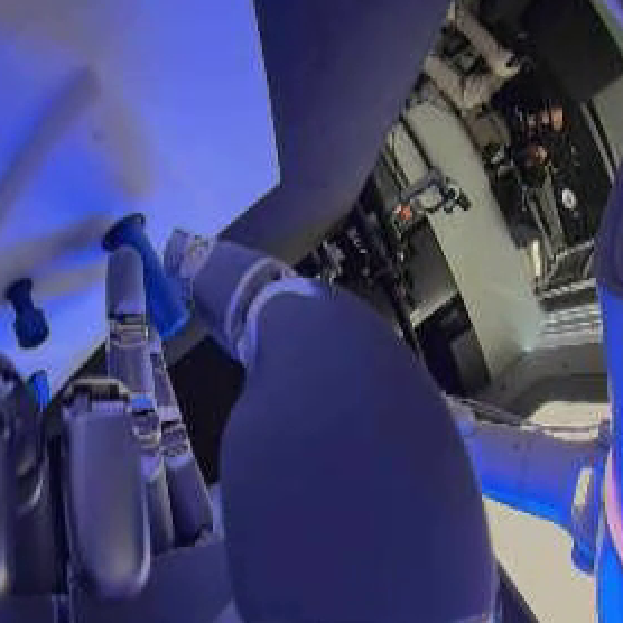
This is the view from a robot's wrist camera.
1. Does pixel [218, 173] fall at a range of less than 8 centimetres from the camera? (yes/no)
no
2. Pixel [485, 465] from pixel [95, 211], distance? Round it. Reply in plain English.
Measured in 3D, the distance from pixel [485, 465] to pixel [95, 211] is 51 centimetres.
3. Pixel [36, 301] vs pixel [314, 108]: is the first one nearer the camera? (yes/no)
yes
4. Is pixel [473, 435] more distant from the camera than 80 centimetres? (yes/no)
no
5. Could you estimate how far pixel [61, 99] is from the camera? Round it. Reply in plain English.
From the look of it, pixel [61, 99] is 5 centimetres from the camera.
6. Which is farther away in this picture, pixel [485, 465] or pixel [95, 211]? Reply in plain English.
Measured from the camera, the farther of pixel [485, 465] and pixel [95, 211] is pixel [485, 465].
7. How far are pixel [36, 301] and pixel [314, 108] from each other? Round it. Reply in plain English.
A string stretched from pixel [36, 301] to pixel [314, 108] would measure 17 centimetres.
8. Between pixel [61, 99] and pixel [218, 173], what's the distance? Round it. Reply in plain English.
The distance of pixel [61, 99] from pixel [218, 173] is about 10 centimetres.
